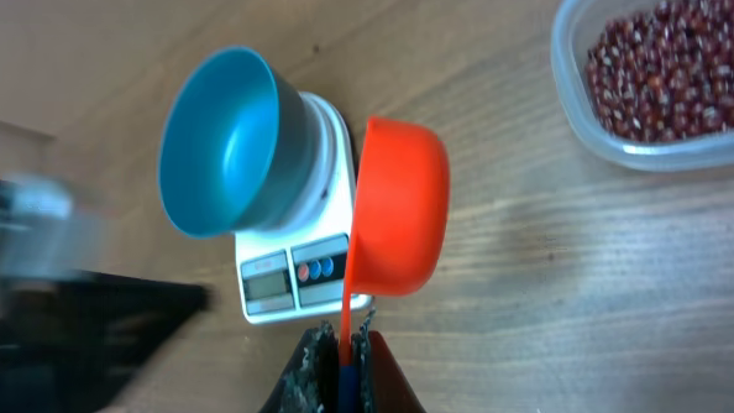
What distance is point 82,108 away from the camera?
74.3 centimetres

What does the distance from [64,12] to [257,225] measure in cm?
47.8

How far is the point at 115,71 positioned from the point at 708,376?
2.668ft

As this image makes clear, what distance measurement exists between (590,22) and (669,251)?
14.0 centimetres

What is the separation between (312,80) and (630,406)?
0.381 meters

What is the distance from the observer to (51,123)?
0.782m

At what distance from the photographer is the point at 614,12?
0.235 meters

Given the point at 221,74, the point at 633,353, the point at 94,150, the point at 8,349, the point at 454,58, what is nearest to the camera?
the point at 8,349

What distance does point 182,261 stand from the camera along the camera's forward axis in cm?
50.7

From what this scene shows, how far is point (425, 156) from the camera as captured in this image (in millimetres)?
122

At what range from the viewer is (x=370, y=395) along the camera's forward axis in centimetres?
6.4

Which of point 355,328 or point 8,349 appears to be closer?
point 8,349

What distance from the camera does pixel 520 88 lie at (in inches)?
11.88

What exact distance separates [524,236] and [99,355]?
0.266m

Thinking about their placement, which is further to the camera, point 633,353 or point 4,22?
point 4,22

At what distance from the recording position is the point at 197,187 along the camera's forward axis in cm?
39.6

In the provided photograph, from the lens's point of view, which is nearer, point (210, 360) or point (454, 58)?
point (454, 58)

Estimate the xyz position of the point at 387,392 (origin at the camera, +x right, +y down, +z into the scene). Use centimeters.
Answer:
(0.3, 2.9, 6.4)

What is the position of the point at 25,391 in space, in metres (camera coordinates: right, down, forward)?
(-0.154, 0.083, 0.175)

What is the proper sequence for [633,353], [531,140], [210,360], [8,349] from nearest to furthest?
[8,349] < [633,353] < [531,140] < [210,360]

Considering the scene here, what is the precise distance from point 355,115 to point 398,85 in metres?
0.051

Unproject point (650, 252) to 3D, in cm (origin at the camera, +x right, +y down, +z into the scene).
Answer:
(16.8, 2.8, 24.2)

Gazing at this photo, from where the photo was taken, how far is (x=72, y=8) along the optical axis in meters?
0.532
